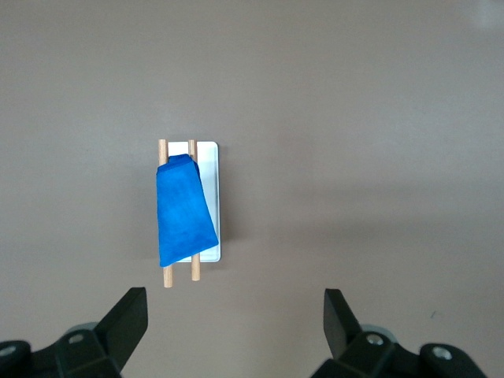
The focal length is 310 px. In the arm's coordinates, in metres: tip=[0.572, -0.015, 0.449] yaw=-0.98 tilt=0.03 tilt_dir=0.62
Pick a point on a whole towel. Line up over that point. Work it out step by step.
Whole towel: pixel (184, 220)
Spot straight below the gripper: (250, 210)
Error right in the picture ≈ -0.102 m
Error up in the picture ≈ 0.001 m
Picture right, in the arm's axes = (cos(yaw), sin(yaw)) = (cos(-0.98), sin(-0.98)) = (0.557, -0.830)
Picture up, in the arm's axes = (-sin(yaw), cos(yaw)) = (0.830, 0.557)
Move = error right × picture right + error up × picture up = -0.102 × (0.557, -0.830) + 0.001 × (0.830, 0.557) = (-0.056, 0.085) m
Goal = tip + move = (0.572, -0.015) + (-0.056, 0.085) = (0.516, 0.070) m
Length of the move = √((-0.056)² + 0.085²) = 0.102 m
Lined up to begin with (within 0.02 m)? 0.102 ≥ 0.02, so no
